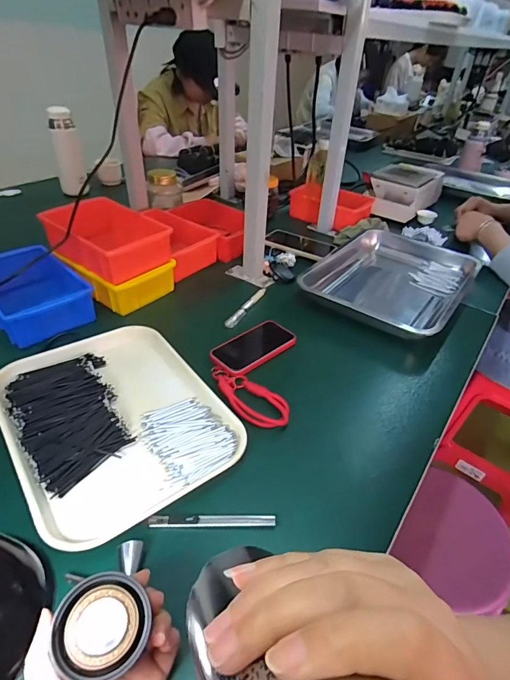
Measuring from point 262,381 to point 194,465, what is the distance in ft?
0.668

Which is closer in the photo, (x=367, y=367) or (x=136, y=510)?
(x=136, y=510)

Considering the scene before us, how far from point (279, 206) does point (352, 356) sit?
0.568 metres

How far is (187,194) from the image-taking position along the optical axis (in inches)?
45.63

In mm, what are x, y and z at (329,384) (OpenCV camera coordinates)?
(123, 75, 647)

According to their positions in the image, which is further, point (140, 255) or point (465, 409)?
point (465, 409)

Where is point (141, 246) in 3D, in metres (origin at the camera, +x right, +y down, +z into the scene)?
(-0.181, -0.148, 0.643)

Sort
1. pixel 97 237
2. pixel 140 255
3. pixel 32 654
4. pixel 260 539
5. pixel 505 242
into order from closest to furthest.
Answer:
pixel 32 654 → pixel 260 539 → pixel 140 255 → pixel 97 237 → pixel 505 242

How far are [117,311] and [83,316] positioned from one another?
5.7 centimetres

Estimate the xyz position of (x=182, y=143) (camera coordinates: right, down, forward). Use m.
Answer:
(-0.253, -0.689, 1.423)

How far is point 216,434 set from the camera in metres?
0.469

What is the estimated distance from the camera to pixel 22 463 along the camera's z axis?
0.424 metres

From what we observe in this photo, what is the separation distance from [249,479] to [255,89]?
54.6 cm

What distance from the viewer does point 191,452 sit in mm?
446

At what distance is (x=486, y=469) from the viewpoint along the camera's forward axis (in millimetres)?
1188

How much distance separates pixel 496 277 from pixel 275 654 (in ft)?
3.110

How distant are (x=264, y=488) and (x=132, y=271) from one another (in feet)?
1.341

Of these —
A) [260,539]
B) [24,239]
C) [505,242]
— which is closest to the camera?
[260,539]

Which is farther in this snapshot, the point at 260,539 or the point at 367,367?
the point at 367,367

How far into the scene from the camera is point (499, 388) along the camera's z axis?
1.076 metres

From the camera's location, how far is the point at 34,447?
44.2cm

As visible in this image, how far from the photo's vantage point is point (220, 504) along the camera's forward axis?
412 millimetres

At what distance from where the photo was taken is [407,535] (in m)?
0.707
